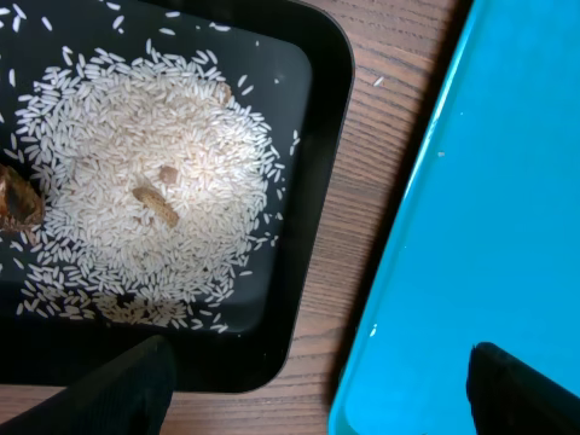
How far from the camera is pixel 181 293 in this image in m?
0.23

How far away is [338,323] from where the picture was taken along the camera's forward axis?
0.828 ft

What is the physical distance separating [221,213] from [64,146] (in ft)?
0.26

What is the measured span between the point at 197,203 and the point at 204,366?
91mm

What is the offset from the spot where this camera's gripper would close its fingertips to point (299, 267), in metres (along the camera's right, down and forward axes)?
(-0.002, -0.008, 0.110)

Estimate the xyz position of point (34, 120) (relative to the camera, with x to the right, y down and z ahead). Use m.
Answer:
(-0.118, -0.045, 0.190)

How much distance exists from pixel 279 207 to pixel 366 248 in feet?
0.20

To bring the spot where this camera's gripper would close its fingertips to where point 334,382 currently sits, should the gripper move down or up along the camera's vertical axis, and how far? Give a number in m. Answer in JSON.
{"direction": "down", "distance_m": 0.079}

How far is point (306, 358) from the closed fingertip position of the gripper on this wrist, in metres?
0.17

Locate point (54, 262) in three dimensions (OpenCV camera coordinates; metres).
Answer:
(-0.121, 0.023, 0.212)

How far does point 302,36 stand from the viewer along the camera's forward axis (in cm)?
18.6

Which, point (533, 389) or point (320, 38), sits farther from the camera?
point (320, 38)

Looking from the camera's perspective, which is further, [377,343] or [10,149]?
[377,343]

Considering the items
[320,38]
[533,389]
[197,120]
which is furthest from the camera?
[197,120]

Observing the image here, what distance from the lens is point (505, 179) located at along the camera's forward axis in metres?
0.23

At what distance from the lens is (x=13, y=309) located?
217 mm

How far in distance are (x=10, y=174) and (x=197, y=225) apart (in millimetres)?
83

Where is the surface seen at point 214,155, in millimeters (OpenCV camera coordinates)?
(-38, -31, 203)

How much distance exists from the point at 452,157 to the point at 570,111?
83mm

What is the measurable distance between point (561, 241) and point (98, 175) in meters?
0.29

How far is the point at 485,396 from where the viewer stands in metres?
0.08

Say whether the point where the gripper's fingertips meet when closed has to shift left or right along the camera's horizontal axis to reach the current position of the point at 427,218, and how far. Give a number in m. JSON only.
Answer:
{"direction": "right", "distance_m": 0.077}

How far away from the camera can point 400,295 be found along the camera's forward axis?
9.77 inches

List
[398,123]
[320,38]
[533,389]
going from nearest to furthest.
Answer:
[533,389] → [320,38] → [398,123]

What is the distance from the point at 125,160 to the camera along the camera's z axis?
7.76 inches

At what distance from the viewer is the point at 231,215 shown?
0.702 feet
